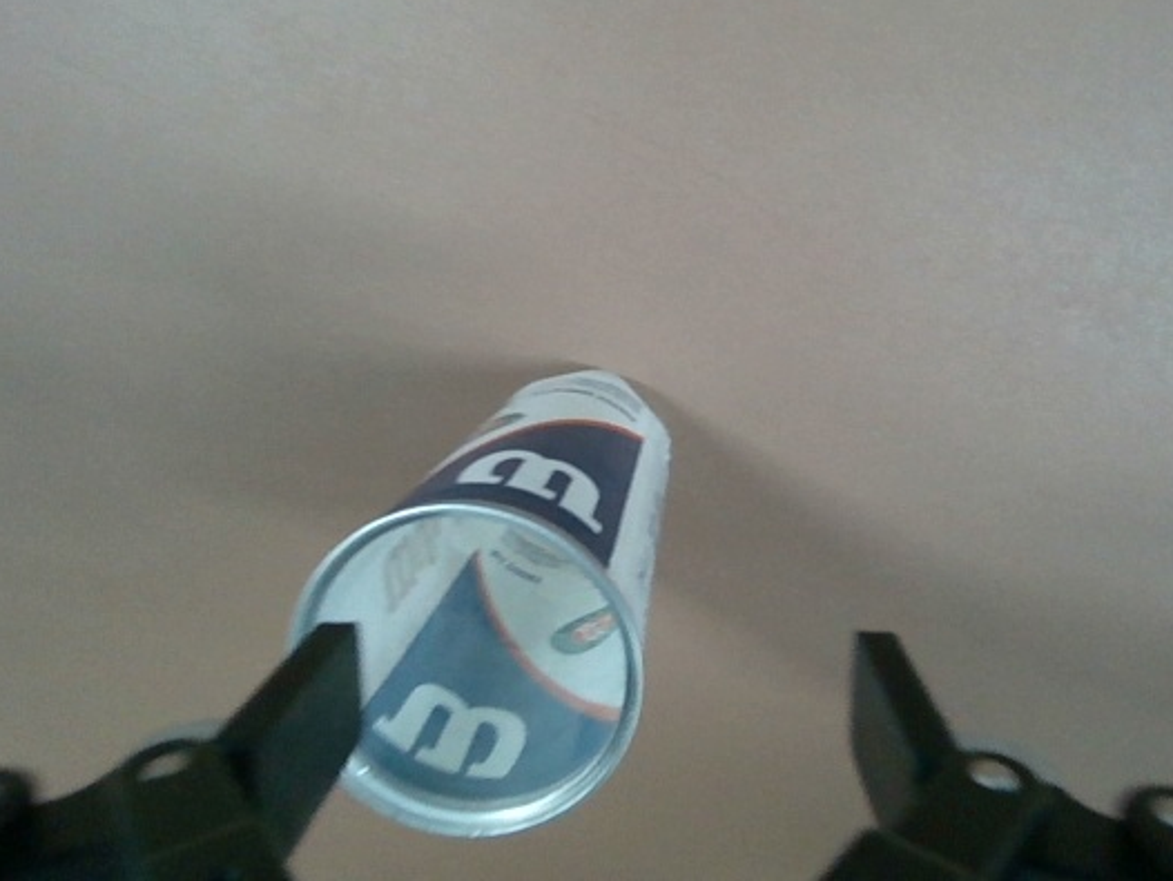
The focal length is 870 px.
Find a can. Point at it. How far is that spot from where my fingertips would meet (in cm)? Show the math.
Where the fingertips would meet: pixel (608, 682), depth ≈ 16.4 cm
Can: pixel (558, 529), depth ≈ 19.7 cm
Forward = object depth - fingertip depth = 19.7 - 16.4 = 3.3 cm
Right of the fingertips ≈ -1.3 cm
Down from the fingertips ≈ -2.3 cm
Distance = √(forward² + right² + down²) = √(3.3² + (-1.3)² + (-2.3)²) = 4.2 cm
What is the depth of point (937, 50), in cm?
35.6
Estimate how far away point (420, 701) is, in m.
0.212
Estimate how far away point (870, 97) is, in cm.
36.0
